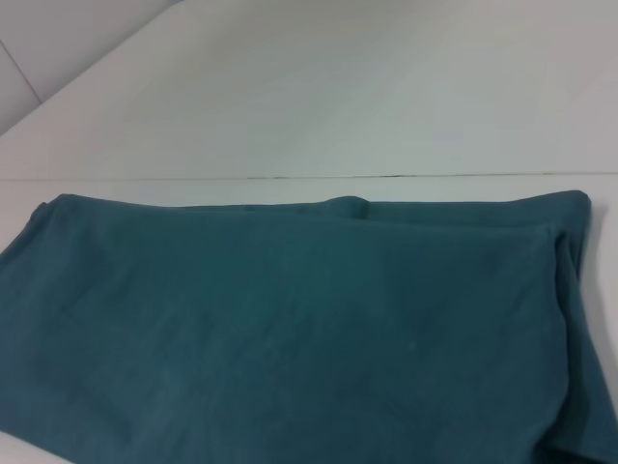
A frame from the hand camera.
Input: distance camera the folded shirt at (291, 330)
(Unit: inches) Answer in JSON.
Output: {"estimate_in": 14.7}
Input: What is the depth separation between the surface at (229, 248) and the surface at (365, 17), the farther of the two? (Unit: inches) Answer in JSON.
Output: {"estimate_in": 12.3}
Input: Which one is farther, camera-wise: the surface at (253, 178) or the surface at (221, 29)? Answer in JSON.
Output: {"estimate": "surface at (221, 29)"}
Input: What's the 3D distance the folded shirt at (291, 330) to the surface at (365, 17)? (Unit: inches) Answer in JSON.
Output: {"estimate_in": 21.5}
